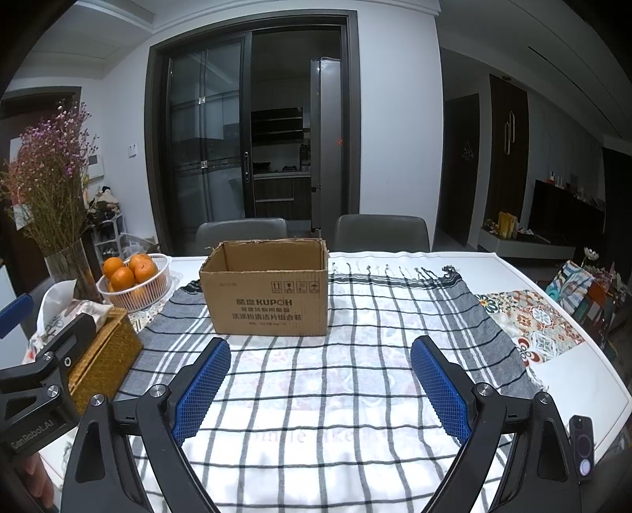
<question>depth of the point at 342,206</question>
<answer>~70.2 inches</answer>
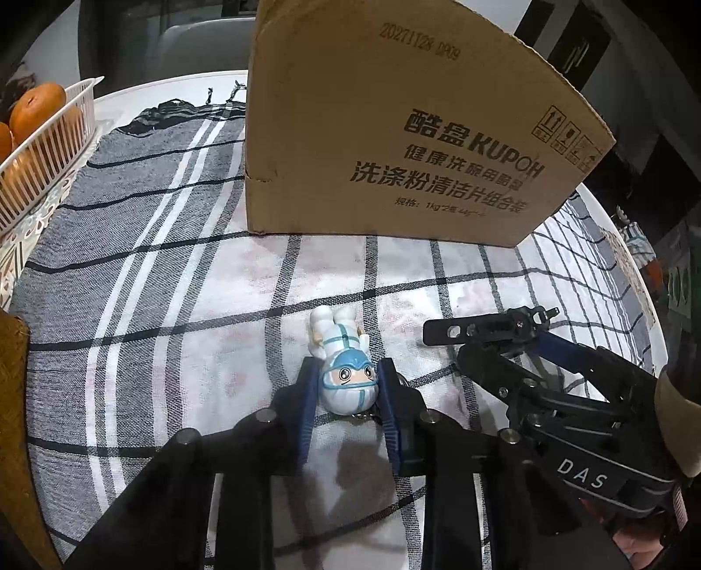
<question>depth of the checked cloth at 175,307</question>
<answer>~4.8 inches</answer>
